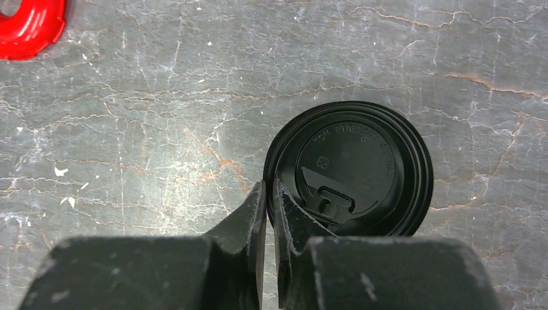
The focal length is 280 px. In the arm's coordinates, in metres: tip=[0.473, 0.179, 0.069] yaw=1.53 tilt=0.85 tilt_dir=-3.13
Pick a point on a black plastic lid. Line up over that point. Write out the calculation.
Black plastic lid: pixel (349, 161)
Spot straight below the gripper: (275, 175)
Gap right in the image: about 0.051 m
Gap up in the image: about 0.012 m
Image right, in the arm's axes = (cos(yaw), sin(yaw)) = (cos(1.53), sin(1.53)) = (0.041, 0.999)
Image up, in the arm's axes = (-sin(yaw), cos(yaw)) = (-0.999, 0.041)
Move = gap right * image right + gap up * image up = 0.051 * (0.041, 0.999) + 0.012 * (-0.999, 0.041) = (-0.010, 0.051) m
Goal = tip + move = (0.473, 0.179) + (-0.010, 0.051) = (0.463, 0.230) m
Distance to move = sqrt((-0.010)^2 + 0.051^2) = 0.052 m
Lined up before moving (within 0.02 m)? 0.052 >= 0.02, so no
